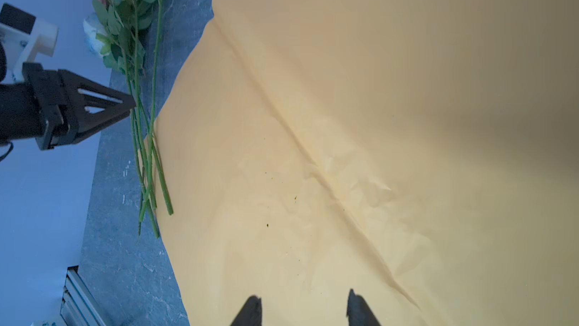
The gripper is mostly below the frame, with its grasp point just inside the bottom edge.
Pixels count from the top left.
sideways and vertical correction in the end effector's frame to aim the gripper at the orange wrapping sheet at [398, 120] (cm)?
Shift 8.5 centimetres to the right and 3.2 centimetres up.
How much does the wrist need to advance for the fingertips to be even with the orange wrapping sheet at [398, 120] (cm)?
14.3 centimetres from the fingertips.
